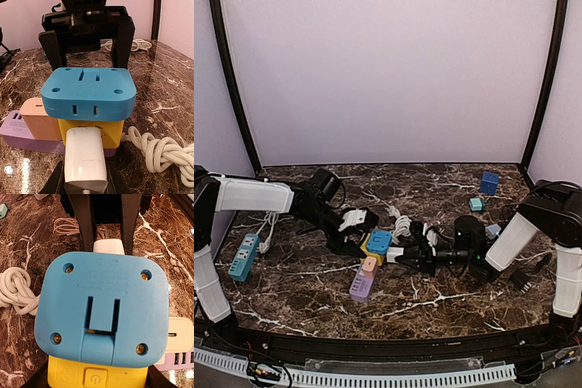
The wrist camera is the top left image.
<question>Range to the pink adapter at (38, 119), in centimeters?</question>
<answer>Maybe 12.6 centimeters.</answer>
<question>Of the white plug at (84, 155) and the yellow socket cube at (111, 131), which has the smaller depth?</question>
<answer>Looks like the white plug.</answer>
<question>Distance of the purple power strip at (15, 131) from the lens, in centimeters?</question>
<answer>Roughly 15.3 centimeters.</answer>
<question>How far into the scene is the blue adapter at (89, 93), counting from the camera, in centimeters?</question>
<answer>Looks like 8.5 centimeters.</answer>
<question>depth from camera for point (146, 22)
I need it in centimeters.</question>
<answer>Its depth is about 65.3 centimeters.</answer>
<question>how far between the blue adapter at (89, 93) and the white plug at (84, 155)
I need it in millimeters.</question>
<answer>My estimate is 39 millimeters.</answer>
